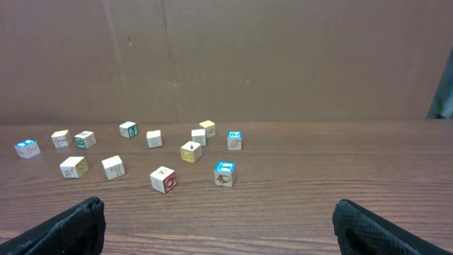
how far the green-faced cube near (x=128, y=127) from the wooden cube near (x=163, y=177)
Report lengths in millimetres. 248 mm
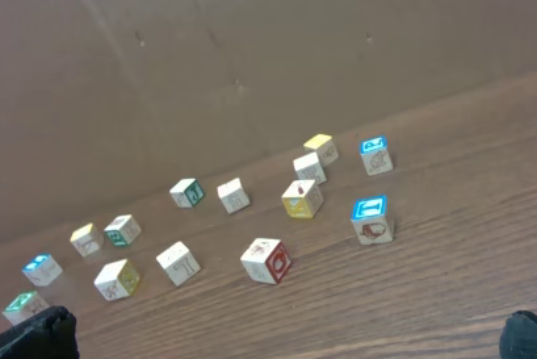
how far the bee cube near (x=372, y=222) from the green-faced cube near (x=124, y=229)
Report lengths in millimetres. 359 mm
